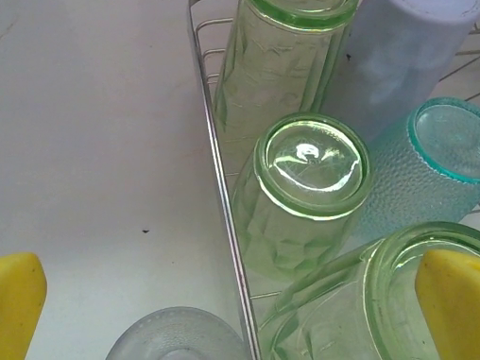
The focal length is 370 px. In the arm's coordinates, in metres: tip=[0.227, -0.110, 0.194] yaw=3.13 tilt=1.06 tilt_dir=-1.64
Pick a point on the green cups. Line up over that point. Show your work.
Green cups: at (308, 172)
Spot straight below the gripper: (204, 335)
Offset right in the picture ≈ 0.047 m
Offset up in the picture ≈ 0.068 m
Picture right, in the arm's axes = (cos(yaw), sin(yaw)) = (cos(3.13), sin(3.13)) = (-1.000, 0.012)
Picture up, in the arm's axes = (-sin(yaw), cos(yaw)) = (-0.012, -1.000)
Move = offset right · picture right + offset up · picture up = 0.047 · (-1.000, 0.012) + 0.068 · (-0.012, -1.000) = (-0.048, -0.067) m
Goal = tip + move = (0.227, -0.110) + (-0.048, -0.067) = (0.179, -0.177) m
Distance to move = √((-0.048)² + (-0.067)²) = 0.082 m
Lined up before the move (within 0.02 m)? 0.082 ≥ 0.02, so no
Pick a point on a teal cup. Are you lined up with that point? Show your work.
Teal cup: at (450, 147)
Spot straight below the gripper: (204, 335)
Offset right in the picture ≈ 0.124 m
Offset up in the picture ≈ 0.080 m
Picture right, in the arm's axes = (cos(yaw), sin(yaw)) = (cos(3.13), sin(3.13)) = (-1.000, 0.012)
Picture up, in the arm's axes = (-sin(yaw), cos(yaw)) = (-0.012, -1.000)
Move = offset right · picture right + offset up · picture up = 0.124 · (-1.000, 0.012) + 0.080 · (-0.012, -1.000) = (-0.125, -0.079) m
Goal = tip + move = (0.227, -0.110) + (-0.125, -0.079) = (0.102, -0.189) m
Distance to move = √((-0.125)² + (-0.079)²) = 0.148 m
Lined up (within 0.02 m)? 0.148 ≥ 0.02, so no
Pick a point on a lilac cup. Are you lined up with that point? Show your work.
Lilac cup: at (412, 30)
Spot straight below the gripper: (204, 335)
Offset right in the picture ≈ 0.108 m
Offset up in the picture ≈ 0.142 m
Picture right, in the arm's axes = (cos(yaw), sin(yaw)) = (cos(3.13), sin(3.13)) = (-1.000, 0.012)
Picture up, in the arm's axes = (-sin(yaw), cos(yaw)) = (-0.012, -1.000)
Move = offset right · picture right + offset up · picture up = 0.108 · (-1.000, 0.012) + 0.142 · (-0.012, -1.000) = (-0.110, -0.141) m
Goal = tip + move = (0.227, -0.110) + (-0.110, -0.141) = (0.117, -0.251) m
Distance to move = √((-0.110)² + (-0.141)²) = 0.179 m
Lined up (within 0.02 m)? 0.179 ≥ 0.02, so no
